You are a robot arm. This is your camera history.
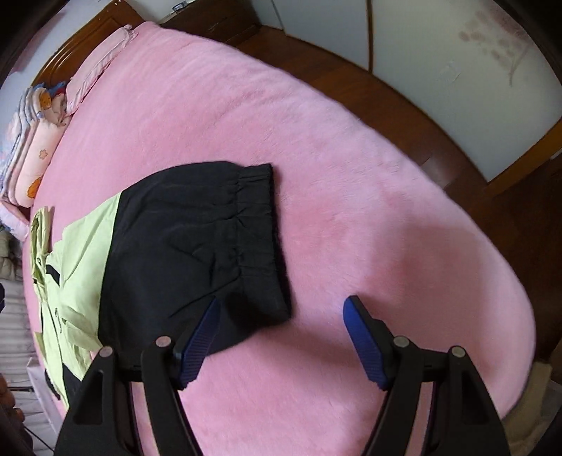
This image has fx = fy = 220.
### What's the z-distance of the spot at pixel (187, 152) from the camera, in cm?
18.3 cm

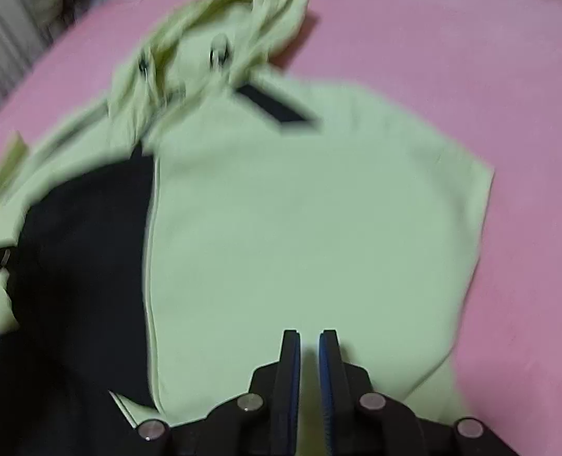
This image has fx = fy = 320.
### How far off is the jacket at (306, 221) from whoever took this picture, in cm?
19.2 cm

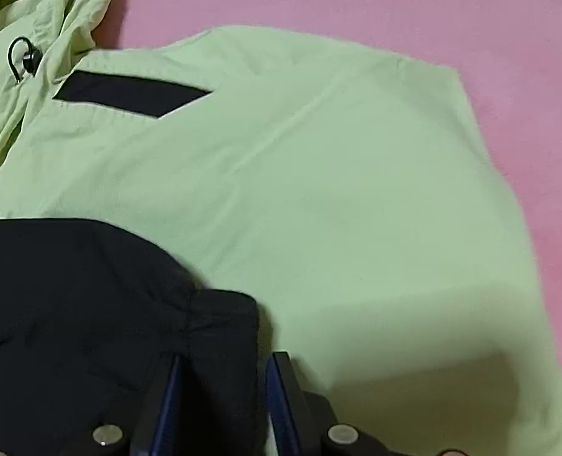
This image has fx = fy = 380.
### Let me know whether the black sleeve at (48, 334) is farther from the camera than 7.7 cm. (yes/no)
yes

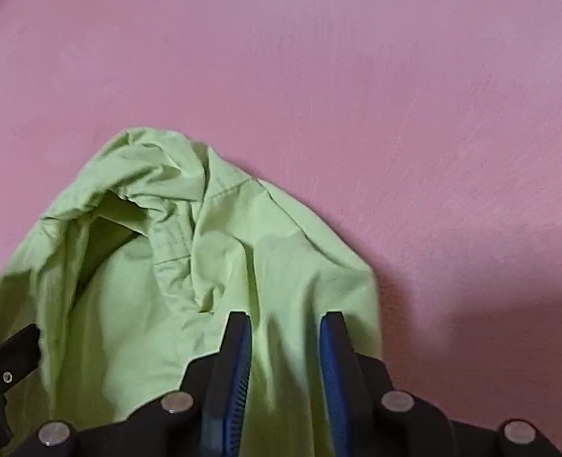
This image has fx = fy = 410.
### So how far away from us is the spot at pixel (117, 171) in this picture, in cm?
16.9 cm

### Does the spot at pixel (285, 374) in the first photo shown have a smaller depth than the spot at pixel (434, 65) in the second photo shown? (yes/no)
yes

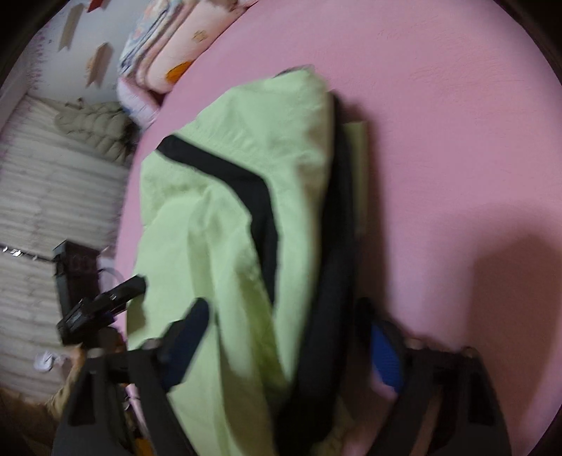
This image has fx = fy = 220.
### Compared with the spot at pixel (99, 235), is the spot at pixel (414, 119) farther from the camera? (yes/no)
no

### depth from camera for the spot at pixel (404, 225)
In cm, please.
8.2 cm

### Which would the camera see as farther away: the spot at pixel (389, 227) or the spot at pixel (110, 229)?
the spot at pixel (110, 229)

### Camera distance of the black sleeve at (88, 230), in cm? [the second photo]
23.7 cm

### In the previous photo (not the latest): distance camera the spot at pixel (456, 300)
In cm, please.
15.1 cm

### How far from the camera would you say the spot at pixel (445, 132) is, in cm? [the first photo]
61.7 cm

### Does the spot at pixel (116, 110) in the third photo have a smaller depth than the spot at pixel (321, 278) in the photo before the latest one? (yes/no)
no

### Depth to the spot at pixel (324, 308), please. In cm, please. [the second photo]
15.8 cm

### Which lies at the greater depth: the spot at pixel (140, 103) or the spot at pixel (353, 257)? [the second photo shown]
the spot at pixel (140, 103)

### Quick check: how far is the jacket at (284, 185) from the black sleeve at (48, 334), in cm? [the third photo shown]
11.4 cm

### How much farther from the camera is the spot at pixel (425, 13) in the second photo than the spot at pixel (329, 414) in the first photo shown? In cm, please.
23.7 cm

